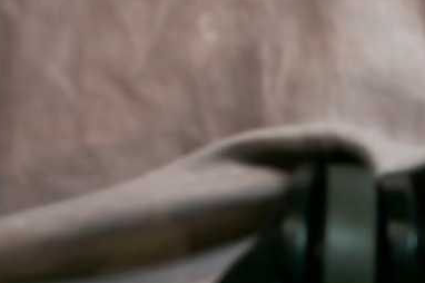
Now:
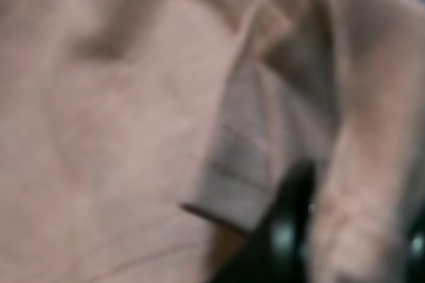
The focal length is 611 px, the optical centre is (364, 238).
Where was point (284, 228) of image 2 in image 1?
on the gripper
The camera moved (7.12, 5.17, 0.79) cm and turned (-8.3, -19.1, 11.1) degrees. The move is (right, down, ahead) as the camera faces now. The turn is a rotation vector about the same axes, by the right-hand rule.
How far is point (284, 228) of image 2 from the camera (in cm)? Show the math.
Same point in image 1: it moves with the camera, so can't triangulate
Estimated depth ≈ 9.3 cm
